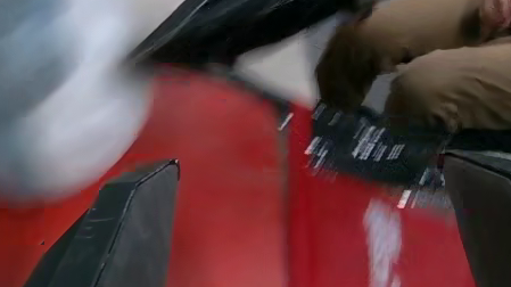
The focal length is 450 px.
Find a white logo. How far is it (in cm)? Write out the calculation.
Location: (382, 268)
Edges: (369, 253), (400, 253)
Size in the image = 400 - 369 = 31 px
Real size: about 1.4 cm
Distance = focal length * real size / size in the image = 450 * 1.4 / 31 = 20.3 cm
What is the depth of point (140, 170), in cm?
9.0
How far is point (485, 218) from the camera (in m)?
0.084
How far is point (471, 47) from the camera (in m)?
0.855
